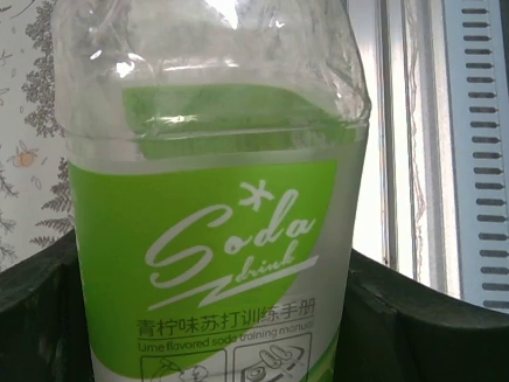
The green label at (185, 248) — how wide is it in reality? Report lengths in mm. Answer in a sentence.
My estimate is 39 millimetres.
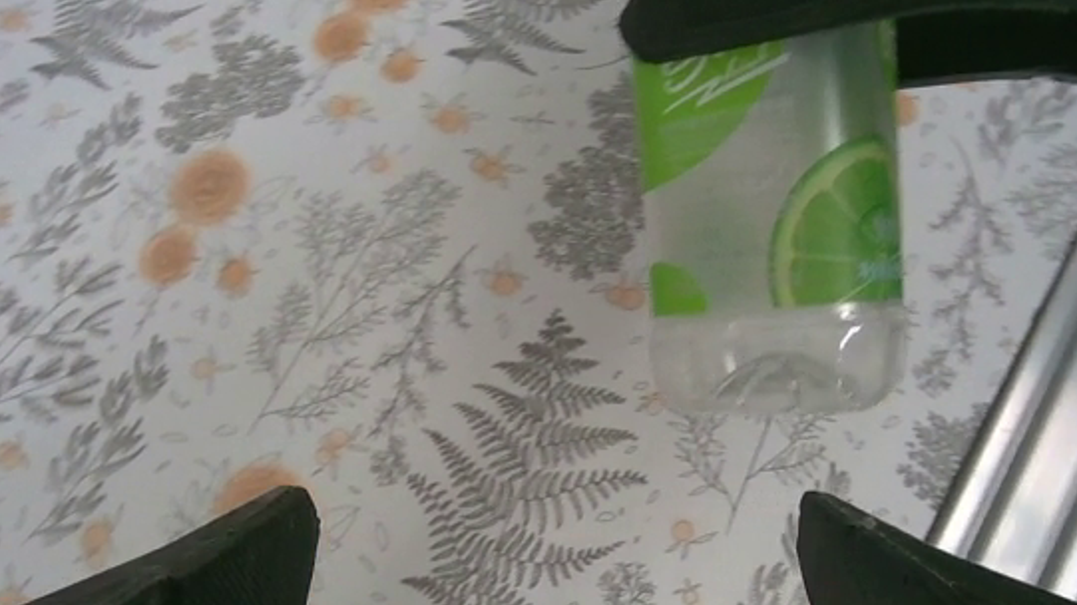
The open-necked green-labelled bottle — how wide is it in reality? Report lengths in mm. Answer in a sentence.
My estimate is 56 millimetres.
